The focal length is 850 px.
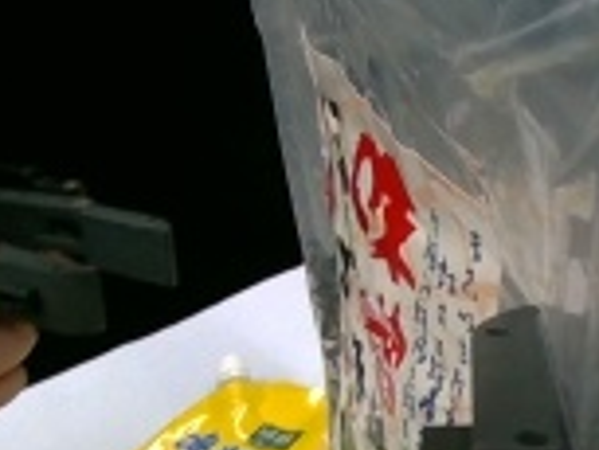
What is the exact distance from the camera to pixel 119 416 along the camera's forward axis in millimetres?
571

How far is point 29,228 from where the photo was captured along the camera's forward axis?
0.364 m

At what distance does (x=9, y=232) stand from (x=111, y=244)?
0.044m

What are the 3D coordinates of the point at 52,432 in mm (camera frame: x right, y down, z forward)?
(-151, 132, 573)

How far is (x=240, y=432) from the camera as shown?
1.687 feet

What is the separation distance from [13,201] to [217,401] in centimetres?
21.9

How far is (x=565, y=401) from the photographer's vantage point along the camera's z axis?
79 mm

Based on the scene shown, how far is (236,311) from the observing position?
646 mm

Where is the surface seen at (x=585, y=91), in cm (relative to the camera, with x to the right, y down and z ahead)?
(2.7, -1.3, 7.9)

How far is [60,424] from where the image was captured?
0.579 m

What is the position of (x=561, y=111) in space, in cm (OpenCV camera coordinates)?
(2.6, -1.1, 8.2)

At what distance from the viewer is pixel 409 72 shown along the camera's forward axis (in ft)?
0.376

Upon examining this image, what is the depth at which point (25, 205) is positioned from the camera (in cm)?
36.1

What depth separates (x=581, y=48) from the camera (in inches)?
3.16
